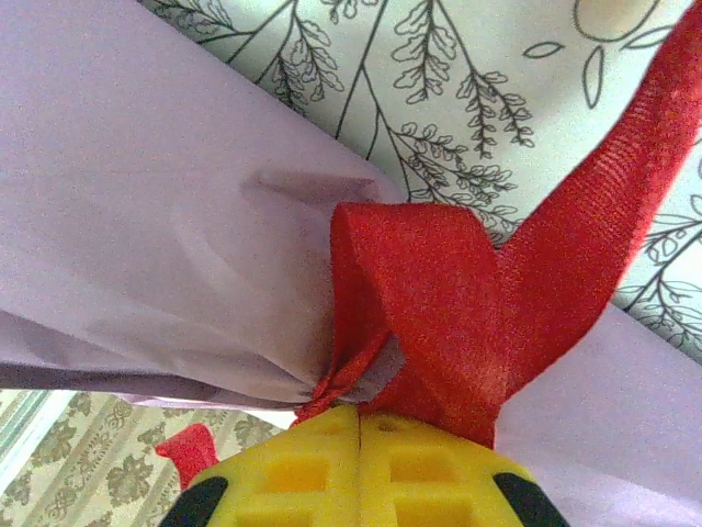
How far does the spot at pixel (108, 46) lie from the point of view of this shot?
63 mm
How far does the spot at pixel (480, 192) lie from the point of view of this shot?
86 mm
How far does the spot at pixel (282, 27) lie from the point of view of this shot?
73 mm
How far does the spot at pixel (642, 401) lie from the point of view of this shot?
82 mm
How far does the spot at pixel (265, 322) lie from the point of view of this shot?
75 mm
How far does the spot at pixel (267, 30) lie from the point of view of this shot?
74 mm
